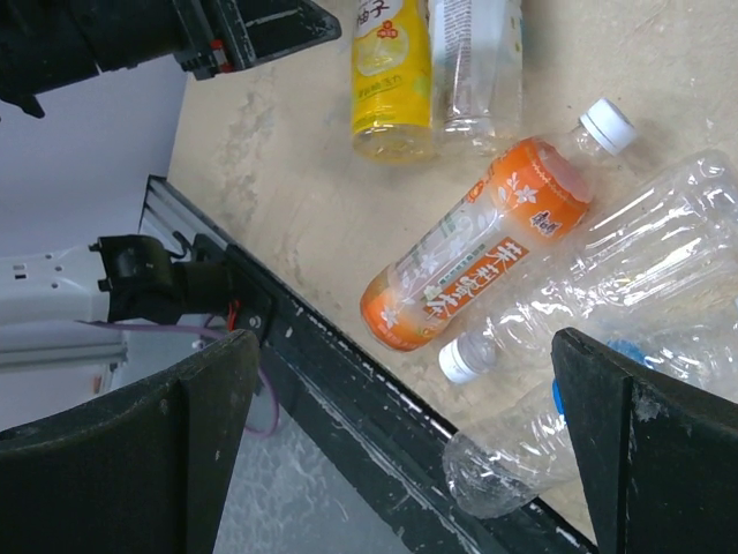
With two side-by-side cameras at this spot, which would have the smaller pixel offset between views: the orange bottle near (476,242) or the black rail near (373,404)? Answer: the black rail
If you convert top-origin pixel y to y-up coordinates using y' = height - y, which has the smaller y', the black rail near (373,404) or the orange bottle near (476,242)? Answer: the black rail
